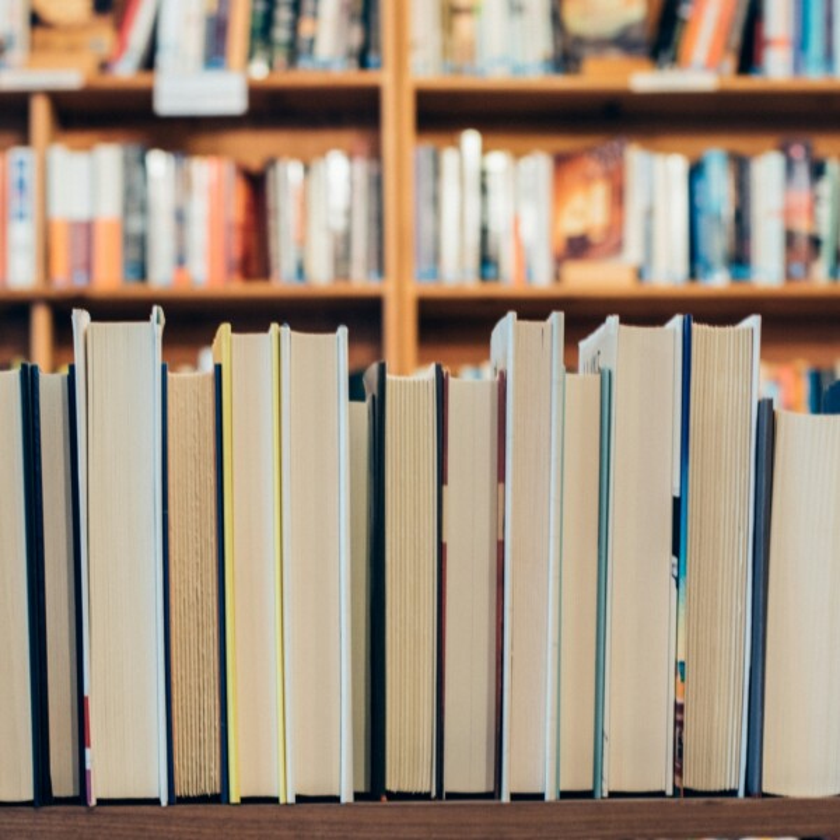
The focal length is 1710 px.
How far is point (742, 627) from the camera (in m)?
0.858
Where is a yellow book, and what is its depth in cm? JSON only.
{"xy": [230, 618], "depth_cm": 84.6}
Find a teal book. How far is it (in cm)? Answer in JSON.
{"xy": [601, 570], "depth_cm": 85.8}
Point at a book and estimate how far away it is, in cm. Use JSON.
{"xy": [123, 556], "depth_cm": 84.2}
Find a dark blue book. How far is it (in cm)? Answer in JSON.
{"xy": [759, 592], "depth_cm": 85.5}
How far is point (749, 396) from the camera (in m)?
0.855
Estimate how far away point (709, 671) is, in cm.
86.0
